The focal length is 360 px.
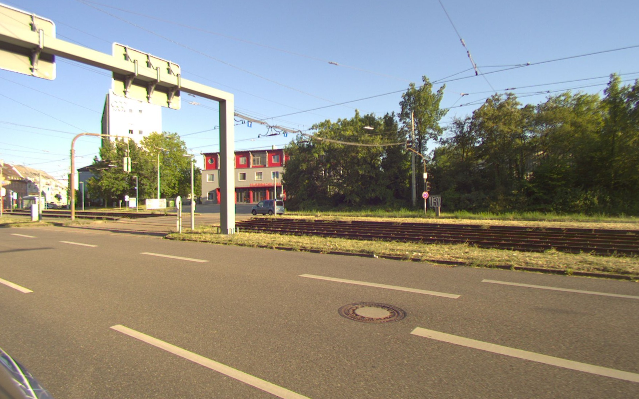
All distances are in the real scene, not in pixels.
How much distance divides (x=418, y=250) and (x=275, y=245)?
183 inches

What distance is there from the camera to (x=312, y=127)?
62905 millimetres

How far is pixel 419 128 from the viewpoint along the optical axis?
42.4 metres

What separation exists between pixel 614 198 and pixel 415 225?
839 inches

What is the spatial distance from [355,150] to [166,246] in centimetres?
3435

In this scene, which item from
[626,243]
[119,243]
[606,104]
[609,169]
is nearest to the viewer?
[626,243]

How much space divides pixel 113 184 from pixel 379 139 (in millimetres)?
62111

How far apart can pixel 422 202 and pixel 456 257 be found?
111 feet

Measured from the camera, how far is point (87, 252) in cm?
1040

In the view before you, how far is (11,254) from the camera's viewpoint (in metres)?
9.88

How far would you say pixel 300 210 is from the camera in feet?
150

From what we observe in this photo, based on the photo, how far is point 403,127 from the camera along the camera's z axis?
4375cm

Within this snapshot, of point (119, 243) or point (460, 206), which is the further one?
point (460, 206)

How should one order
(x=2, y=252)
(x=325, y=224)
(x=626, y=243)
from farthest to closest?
(x=325, y=224) > (x=626, y=243) > (x=2, y=252)

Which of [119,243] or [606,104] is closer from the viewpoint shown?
[119,243]

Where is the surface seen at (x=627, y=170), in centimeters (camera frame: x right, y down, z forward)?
(2661, -247, 3213)

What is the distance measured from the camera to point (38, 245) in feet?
39.8

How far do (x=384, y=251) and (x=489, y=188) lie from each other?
32.9 m

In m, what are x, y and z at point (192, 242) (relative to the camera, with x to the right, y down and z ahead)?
(-4.96, 1.63, 14.11)

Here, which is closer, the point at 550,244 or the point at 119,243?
the point at 550,244

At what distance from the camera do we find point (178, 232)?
17098 mm

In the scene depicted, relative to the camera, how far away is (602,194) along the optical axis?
30.4 meters

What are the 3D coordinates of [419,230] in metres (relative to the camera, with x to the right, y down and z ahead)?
(5.11, 1.52, 18.81)
